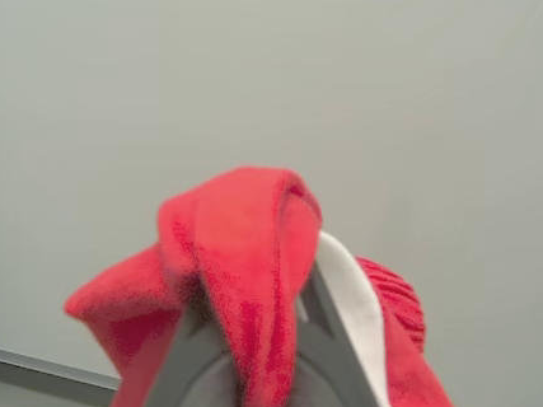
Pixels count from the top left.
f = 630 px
Query: How far away from the viewer does the spot at <425, 69> sit?
(1) 0.099 meters (2) 0.175 meters (3) 0.550 meters (4) 0.310 meters
Result: 3
Query: Could you estimate how far the spot at <453, 191> is from the camera?
(1) 2.663 meters (2) 1.253 meters (3) 0.590 meters (4) 5.657 meters
Result: 3
Query: The spot at <43, 397> — depth?
(1) 1.466 meters (2) 0.879 meters (3) 0.527 meters
Result: 2
Query: Can you see whether the spot at <482, 59> or the spot at <61, 406> is farther from the camera?
(1) the spot at <482, 59> (2) the spot at <61, 406>
Result: 2
